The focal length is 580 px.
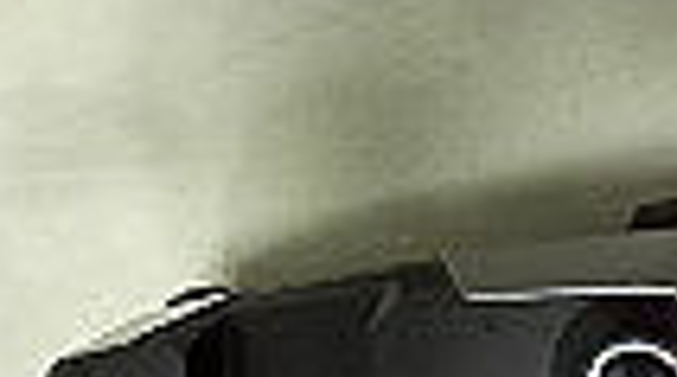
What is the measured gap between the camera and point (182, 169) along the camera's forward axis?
35.63 inches

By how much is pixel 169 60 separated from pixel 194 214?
0.237 metres

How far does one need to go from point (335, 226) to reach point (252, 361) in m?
0.256

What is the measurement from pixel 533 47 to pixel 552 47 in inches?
0.81

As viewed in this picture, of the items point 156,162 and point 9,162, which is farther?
point 9,162

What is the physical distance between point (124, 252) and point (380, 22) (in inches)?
22.65

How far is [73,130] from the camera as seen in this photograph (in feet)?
3.450

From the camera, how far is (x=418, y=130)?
2.228ft

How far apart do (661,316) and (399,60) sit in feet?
1.534

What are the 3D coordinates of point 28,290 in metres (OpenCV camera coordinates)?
(-0.569, 0.190, 1.151)

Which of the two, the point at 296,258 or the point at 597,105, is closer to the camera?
the point at 597,105

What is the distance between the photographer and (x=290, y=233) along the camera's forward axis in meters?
0.794

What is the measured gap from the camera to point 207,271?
0.884 m

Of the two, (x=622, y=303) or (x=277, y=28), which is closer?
(x=622, y=303)

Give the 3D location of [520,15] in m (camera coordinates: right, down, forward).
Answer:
(0.197, -0.188, 0.605)

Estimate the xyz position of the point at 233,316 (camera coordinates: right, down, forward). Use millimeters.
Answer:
(-96, 118, 552)

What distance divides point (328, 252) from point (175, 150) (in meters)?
0.313

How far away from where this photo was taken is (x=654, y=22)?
53.0 cm

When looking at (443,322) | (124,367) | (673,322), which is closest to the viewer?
(673,322)

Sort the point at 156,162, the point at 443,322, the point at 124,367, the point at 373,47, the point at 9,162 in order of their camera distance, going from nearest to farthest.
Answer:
the point at 443,322
the point at 124,367
the point at 373,47
the point at 156,162
the point at 9,162

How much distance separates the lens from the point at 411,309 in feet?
1.263

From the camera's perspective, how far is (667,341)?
0.285 meters

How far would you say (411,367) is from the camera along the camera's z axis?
0.381 metres
